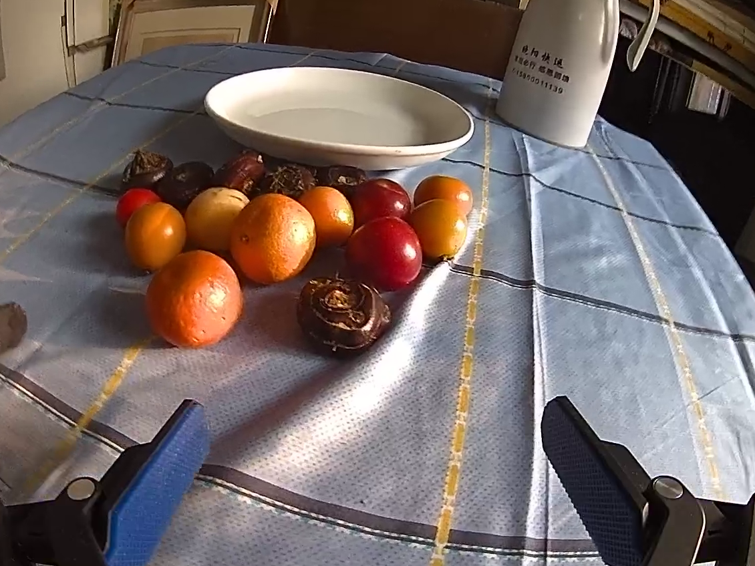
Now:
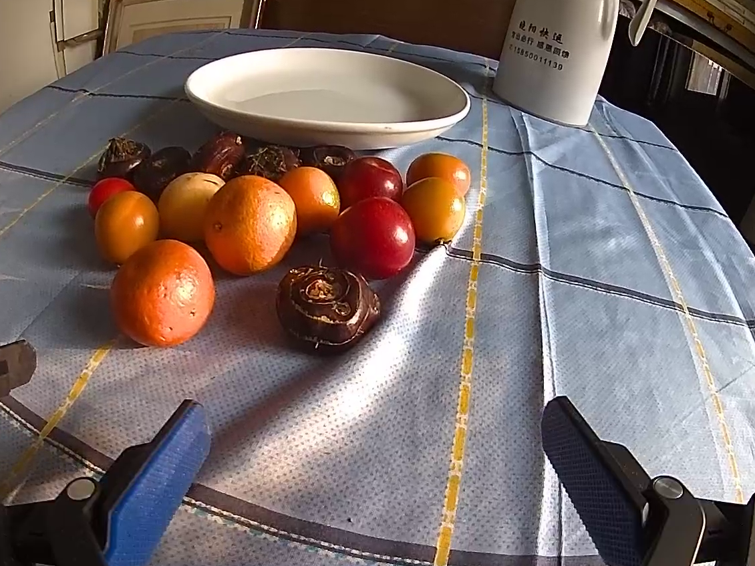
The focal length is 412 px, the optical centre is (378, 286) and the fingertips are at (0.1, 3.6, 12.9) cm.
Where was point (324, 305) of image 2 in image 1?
[341, 313]
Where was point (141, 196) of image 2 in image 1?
[170, 207]
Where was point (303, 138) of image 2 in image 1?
[318, 158]
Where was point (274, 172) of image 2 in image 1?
[293, 189]
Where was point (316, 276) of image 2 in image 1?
[334, 287]
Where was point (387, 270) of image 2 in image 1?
[397, 283]
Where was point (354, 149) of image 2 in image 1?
[366, 170]
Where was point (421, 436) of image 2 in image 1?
[426, 430]
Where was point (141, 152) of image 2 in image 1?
[165, 164]
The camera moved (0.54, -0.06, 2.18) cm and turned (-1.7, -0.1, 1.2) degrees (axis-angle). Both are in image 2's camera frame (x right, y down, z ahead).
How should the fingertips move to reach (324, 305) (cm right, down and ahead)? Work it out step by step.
In image 1: (341, 313)
Lens distortion: small
Corrected for the turn = (341, 313) rotated by (1.7, 0.1, -1.2) degrees = (342, 302)
Parallax in x = 342 - 324 = 18 px
Pixels from centre = 342 - 378 = -36 px
Depth = (focal length * move right - pixels from centre * move ahead) / parallax = (412 * 0.54 - (-36) * 2.18) / 18 = (222.48 - (-78.48)) / 18 = 300.96 / 18 = 16.7 cm
Right of the camera = (x - centre x) * depth / focal length = (324 - 378) * 16.7 / 412 = -2.2 cm
Down from the camera = (y - centre y) * depth / focal length = (305 - 286) * 16.7 / 412 = 0.8 cm
From the fingertips = (right, down, depth) - fingertips = (-2.2, 0.8, 16.7) - (0.1, 3.6, 12.9) = (-2.3, -2.8, 3.8) cm
Between the fingers? no
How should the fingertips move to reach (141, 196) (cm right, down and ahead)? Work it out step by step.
In image 1: (170, 207)
Lens distortion: too large to triangulate
Depth by eye: about 18.3 cm
Right of the camera: about -12.2 cm
Down from the camera: about -4.6 cm
From the fingertips = (right, down, depth) - fingertips = (-12.2, -4.6, 18.3) - (0.1, 3.6, 12.9) = (-12.3, -8.2, 5.4) cm
Between the fingers? no
